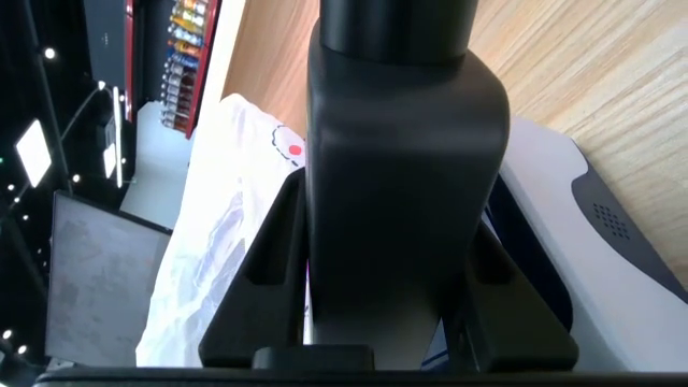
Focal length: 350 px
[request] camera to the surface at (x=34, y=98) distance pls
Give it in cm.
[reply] 267.7 cm.
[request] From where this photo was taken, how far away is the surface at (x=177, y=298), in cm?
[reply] 35.6 cm.
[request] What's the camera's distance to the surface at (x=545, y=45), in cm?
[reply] 19.6 cm.
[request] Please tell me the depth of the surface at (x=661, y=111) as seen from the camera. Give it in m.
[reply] 0.136 m.
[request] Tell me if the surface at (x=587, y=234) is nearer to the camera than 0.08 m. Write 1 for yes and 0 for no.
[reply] 0
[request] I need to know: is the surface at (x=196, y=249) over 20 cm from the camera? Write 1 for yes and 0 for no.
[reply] 1
